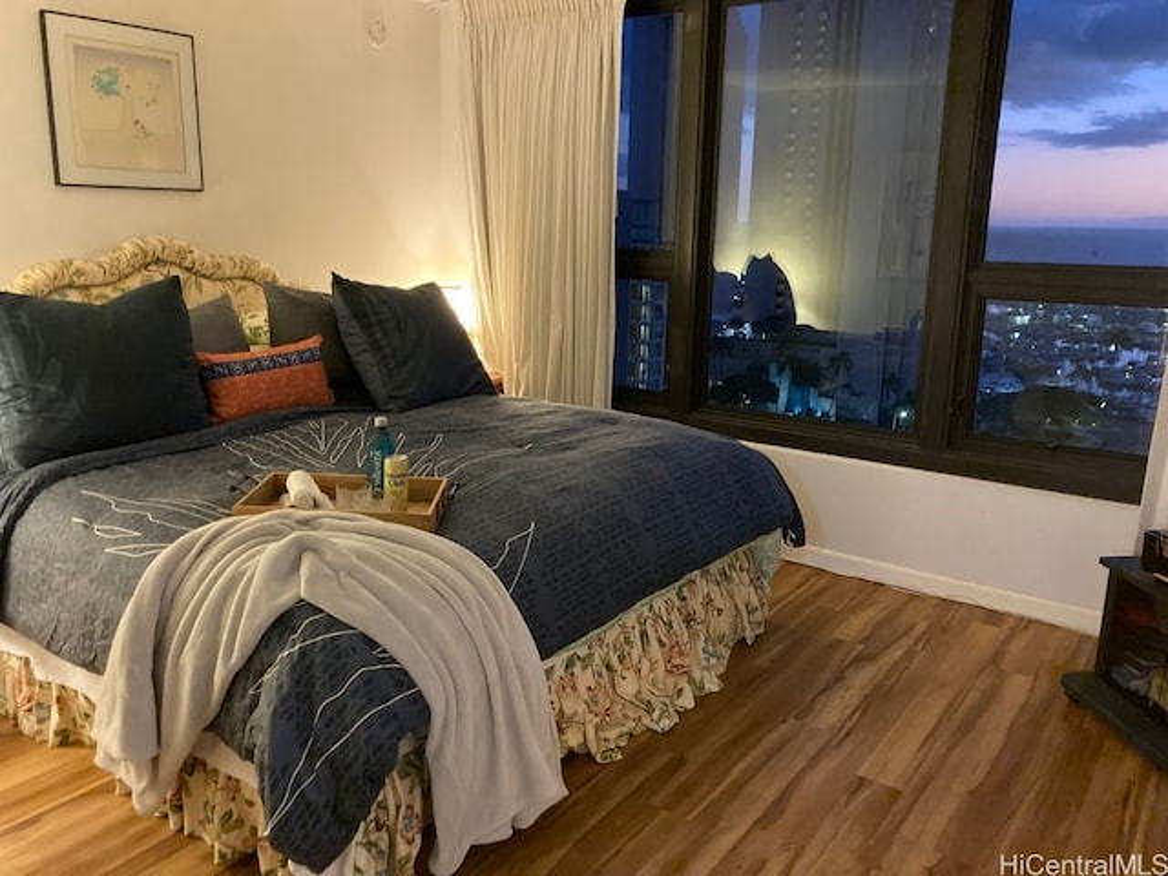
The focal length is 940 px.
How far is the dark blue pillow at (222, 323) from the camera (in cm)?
296.5
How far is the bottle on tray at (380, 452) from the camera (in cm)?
220.3
